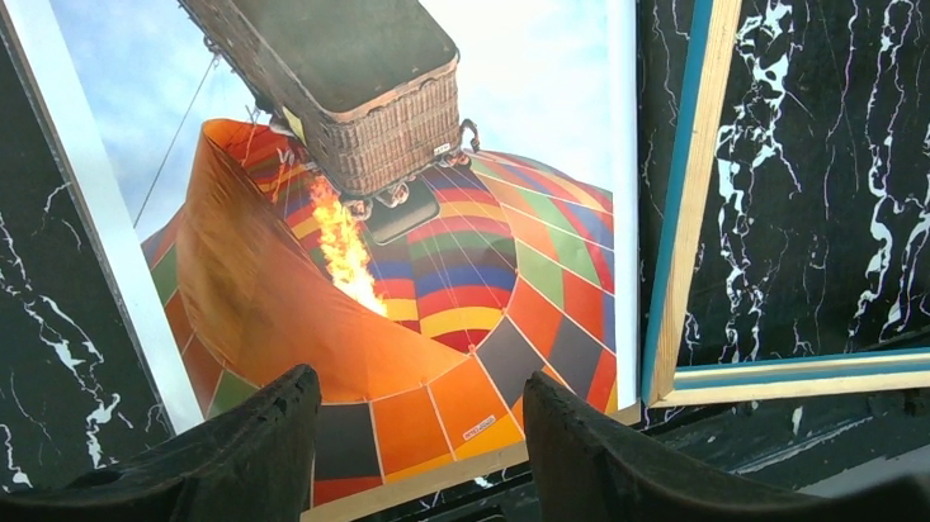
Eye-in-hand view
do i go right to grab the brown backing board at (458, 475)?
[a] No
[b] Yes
[b]
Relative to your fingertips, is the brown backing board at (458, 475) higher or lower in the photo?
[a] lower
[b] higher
[a]
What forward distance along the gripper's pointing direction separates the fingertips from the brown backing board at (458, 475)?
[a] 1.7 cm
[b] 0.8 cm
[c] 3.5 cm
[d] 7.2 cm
[d]
